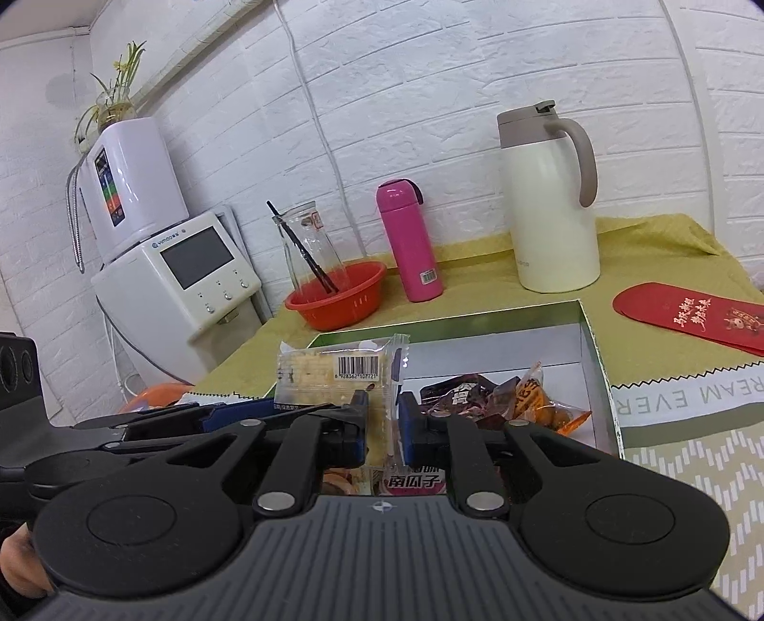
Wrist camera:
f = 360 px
Question: Please work out how wide the pink bottle is. Answer in inches. Leave out the unit.
Answer: 2.4

Question: Estimate how far the cream thermos jug at (547, 154) lies from the pink bottle at (399, 197) in the physical scene. Answer in inches. Leave out the unit.
Answer: 9.1

Question: how long is the pink bottle
Answer in inches. Leave out the unit.
Answer: 7.8

Question: Depth of the red envelope from the viewer? Answer in inches. Leave out the unit.
Answer: 12.0

Question: Distance of the pink bottle from the lens? Answer in inches. Leave out the unit.
Answer: 20.7

Question: Which is more close to camera, the cream thermos jug or the white appliance at (176, 296)?
Answer: cream thermos jug

